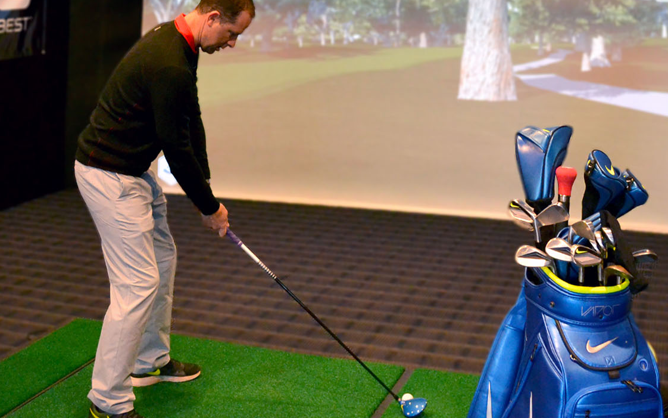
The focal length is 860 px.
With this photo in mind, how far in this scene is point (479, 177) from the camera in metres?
5.77

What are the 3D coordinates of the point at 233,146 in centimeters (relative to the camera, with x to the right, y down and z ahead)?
(-72, -45, 613)

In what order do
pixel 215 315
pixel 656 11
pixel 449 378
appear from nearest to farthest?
pixel 449 378
pixel 215 315
pixel 656 11

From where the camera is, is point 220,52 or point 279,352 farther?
point 220,52

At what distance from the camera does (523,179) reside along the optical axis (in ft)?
7.27

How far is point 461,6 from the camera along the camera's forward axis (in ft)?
18.7

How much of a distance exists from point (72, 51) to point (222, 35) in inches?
146

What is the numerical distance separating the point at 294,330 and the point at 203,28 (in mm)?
1565

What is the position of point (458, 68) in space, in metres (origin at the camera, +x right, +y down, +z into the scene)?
(0.83, -0.93, 5.78)

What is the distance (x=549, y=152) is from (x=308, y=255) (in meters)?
2.69

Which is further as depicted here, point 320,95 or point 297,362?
point 320,95

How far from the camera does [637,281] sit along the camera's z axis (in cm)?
205

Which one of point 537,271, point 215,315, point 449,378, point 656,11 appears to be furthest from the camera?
point 656,11

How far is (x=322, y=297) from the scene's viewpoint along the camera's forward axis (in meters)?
4.07

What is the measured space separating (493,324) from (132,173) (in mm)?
1902

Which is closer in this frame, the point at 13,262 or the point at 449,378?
the point at 449,378

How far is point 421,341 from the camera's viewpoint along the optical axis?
11.7ft

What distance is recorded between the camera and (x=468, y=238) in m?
5.21

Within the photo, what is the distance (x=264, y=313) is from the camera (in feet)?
12.5

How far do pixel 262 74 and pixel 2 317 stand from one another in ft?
9.65

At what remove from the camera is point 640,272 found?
6.87ft

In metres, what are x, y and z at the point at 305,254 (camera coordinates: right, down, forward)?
(-0.16, 0.25, 4.77)

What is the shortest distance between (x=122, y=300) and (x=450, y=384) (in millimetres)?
1226
